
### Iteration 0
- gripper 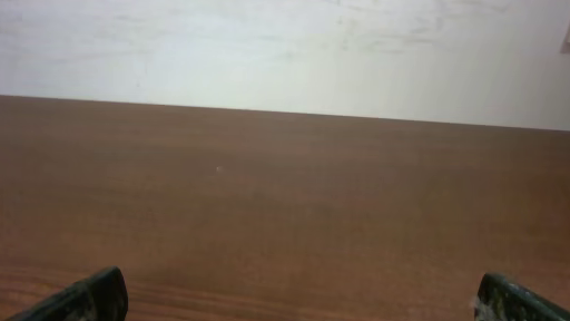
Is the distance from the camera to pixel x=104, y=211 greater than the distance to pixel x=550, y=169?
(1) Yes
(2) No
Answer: (2)

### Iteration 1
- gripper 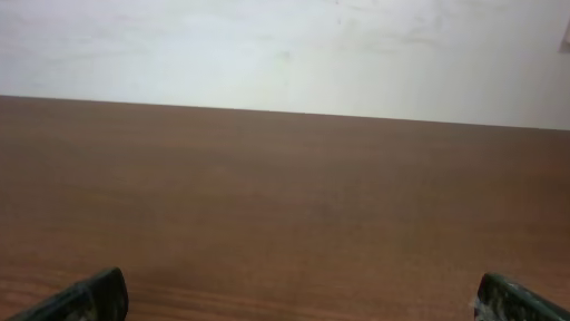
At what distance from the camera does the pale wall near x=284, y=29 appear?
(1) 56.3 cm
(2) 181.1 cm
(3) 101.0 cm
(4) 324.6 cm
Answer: (1)
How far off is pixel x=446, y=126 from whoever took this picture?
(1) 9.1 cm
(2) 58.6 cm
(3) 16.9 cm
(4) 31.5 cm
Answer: (2)
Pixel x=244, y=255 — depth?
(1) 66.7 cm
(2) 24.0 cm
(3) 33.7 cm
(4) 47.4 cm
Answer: (3)
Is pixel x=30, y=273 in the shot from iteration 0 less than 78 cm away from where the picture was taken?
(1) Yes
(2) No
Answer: (1)

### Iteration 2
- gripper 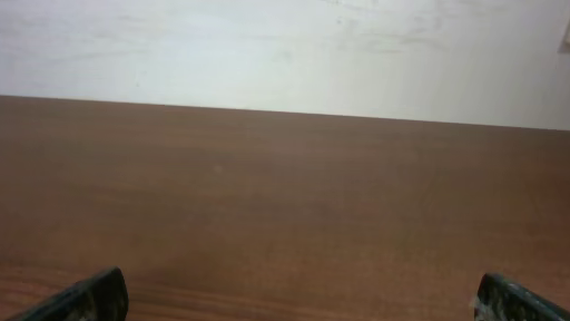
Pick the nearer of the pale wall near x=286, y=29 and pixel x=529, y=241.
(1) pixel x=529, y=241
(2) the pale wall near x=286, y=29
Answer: (1)
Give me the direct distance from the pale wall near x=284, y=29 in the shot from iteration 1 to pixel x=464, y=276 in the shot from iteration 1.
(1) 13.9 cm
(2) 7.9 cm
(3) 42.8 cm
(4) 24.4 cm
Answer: (3)
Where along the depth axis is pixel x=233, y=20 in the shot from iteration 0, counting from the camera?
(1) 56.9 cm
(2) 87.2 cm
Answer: (1)

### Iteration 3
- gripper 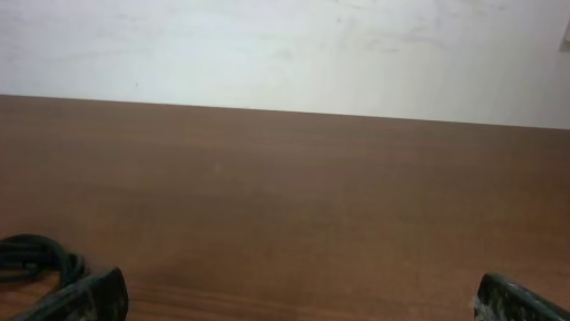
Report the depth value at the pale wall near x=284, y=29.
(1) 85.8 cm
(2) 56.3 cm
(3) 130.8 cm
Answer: (2)
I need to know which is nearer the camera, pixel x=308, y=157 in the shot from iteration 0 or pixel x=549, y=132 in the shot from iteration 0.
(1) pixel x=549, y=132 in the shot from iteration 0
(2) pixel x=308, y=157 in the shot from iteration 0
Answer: (2)
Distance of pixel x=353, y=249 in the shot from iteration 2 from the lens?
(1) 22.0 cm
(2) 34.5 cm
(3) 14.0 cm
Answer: (2)

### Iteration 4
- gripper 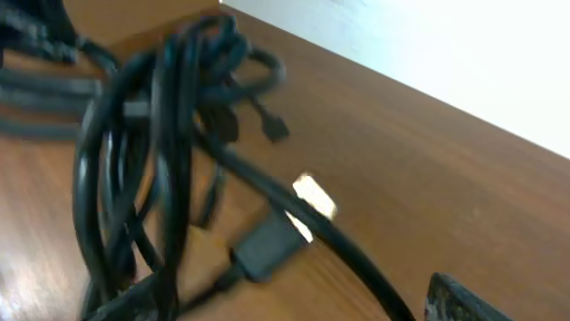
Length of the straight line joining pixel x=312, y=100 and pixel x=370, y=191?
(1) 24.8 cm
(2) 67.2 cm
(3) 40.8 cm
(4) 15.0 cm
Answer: (1)
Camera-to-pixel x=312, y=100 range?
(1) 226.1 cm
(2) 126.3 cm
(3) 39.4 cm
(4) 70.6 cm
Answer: (4)
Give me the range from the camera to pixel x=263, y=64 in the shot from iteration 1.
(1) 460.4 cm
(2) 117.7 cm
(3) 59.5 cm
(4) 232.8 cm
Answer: (3)
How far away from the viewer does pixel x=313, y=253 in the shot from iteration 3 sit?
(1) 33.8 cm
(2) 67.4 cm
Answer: (1)
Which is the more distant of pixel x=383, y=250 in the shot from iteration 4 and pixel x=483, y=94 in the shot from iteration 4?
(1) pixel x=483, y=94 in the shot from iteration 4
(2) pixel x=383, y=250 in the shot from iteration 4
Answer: (1)
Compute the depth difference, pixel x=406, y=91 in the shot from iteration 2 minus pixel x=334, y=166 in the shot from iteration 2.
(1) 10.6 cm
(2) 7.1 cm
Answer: (1)
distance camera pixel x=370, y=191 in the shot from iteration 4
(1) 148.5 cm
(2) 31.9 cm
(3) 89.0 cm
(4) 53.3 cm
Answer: (4)
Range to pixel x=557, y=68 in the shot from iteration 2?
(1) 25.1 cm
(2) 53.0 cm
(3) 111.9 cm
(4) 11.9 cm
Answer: (2)
